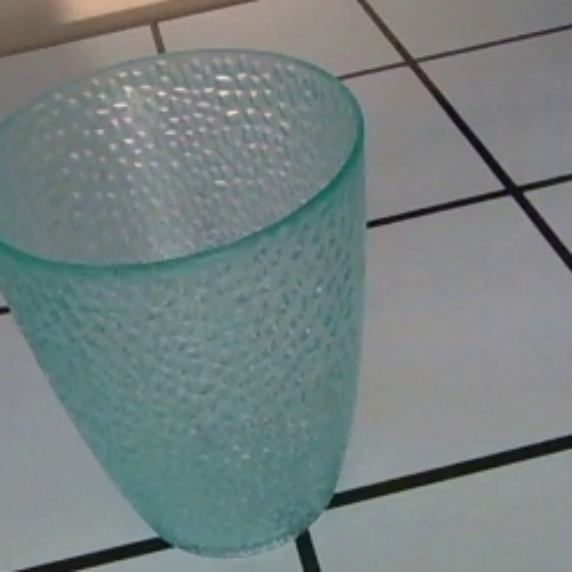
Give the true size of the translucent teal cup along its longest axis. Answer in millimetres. It's 112 mm long.
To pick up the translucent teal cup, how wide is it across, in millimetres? Best guess: 68 mm.
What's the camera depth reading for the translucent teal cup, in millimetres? Roughly 148 mm from the viewpoint.
